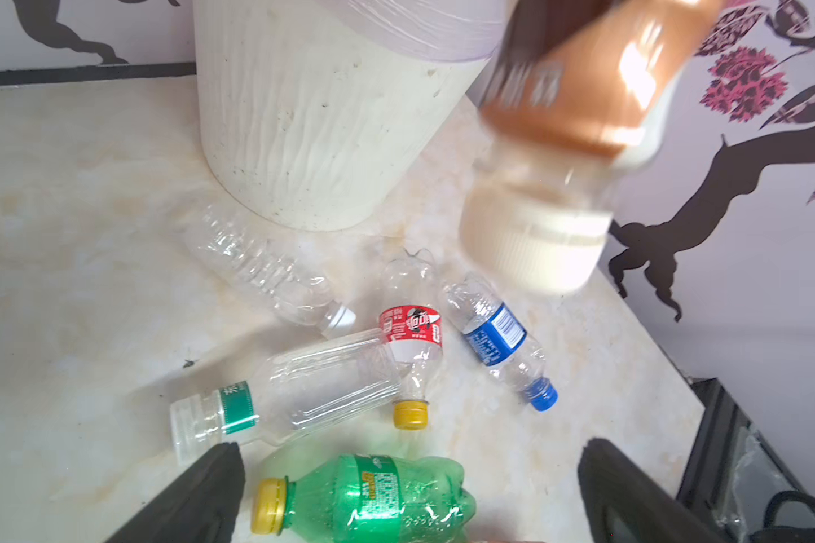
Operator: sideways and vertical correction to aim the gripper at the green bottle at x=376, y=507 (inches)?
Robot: left 0.8 inches, then down 6.9 inches
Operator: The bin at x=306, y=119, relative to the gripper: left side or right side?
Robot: left
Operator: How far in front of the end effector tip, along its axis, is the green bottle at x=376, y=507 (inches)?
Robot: 3.7 inches
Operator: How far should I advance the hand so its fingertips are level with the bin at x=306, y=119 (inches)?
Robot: 9.0 inches
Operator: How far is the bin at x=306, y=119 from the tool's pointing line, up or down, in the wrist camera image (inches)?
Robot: up 1.7 inches
